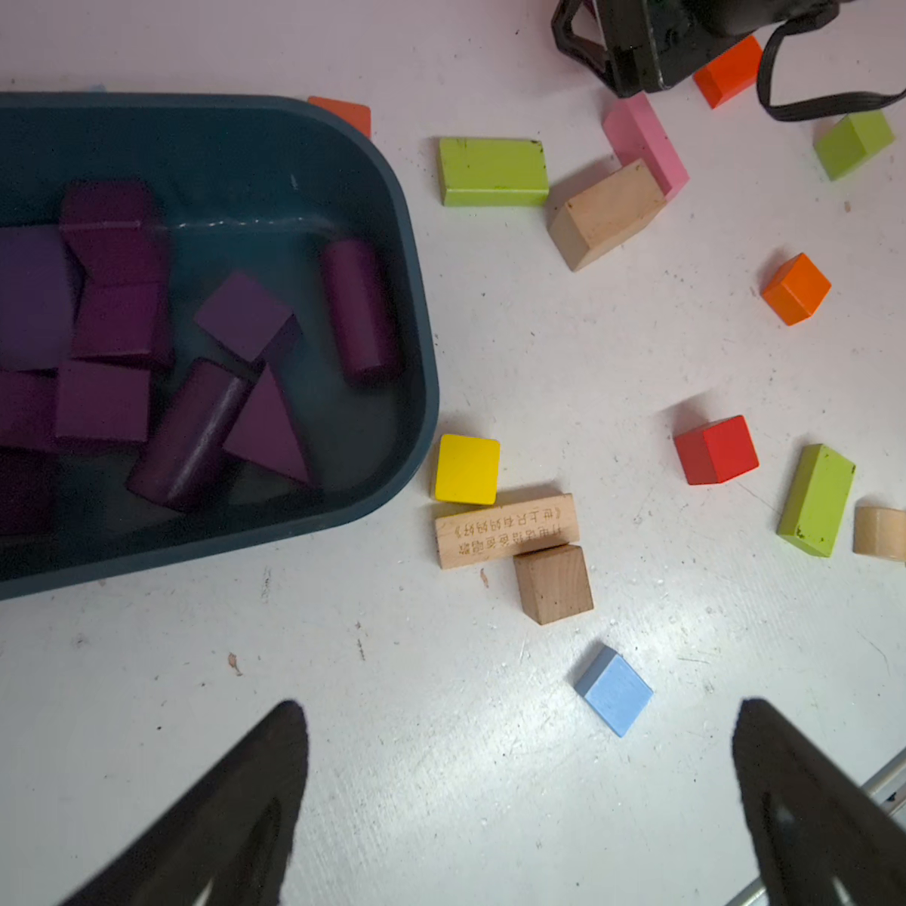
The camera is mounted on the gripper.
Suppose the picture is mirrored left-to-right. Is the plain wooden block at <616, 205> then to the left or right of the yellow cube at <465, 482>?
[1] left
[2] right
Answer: 1
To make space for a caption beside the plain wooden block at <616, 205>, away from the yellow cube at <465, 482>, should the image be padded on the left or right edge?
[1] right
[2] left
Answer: 1
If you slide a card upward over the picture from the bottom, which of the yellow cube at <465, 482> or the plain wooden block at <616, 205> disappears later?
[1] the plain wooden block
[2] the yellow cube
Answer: 1
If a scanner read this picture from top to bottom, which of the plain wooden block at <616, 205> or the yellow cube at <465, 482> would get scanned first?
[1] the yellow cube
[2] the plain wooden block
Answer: 2
